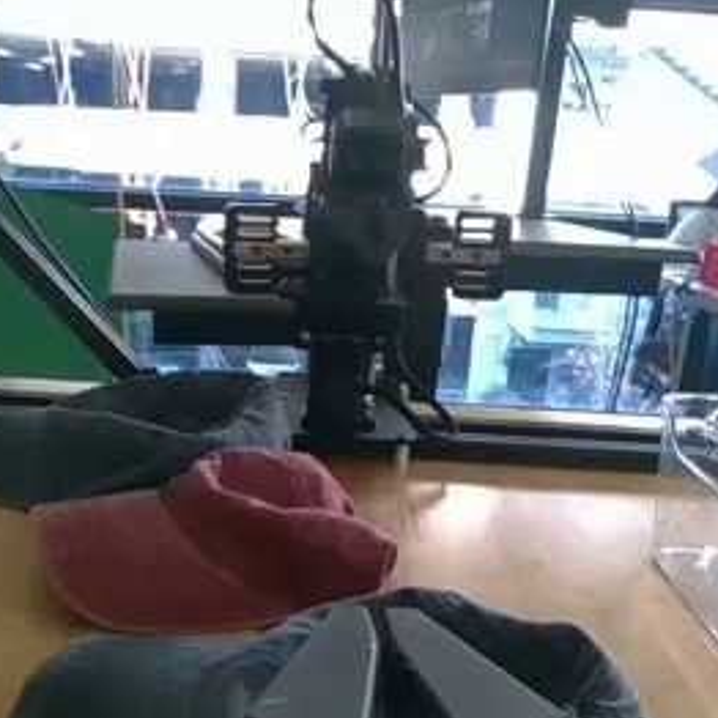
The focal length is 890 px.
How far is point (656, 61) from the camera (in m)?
3.25
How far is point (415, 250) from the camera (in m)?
0.58
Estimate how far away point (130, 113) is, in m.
3.38
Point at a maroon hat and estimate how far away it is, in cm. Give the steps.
Pixel: (237, 546)
Edges: (62, 595), (352, 504)
Size in pixels = √((352 - 62)² + (595 - 504)²) = 304 px
True size ≈ 17.3 cm
Depth = focal length × true size / size in pixels = 890 × 17.3 / 304 = 50.6 cm
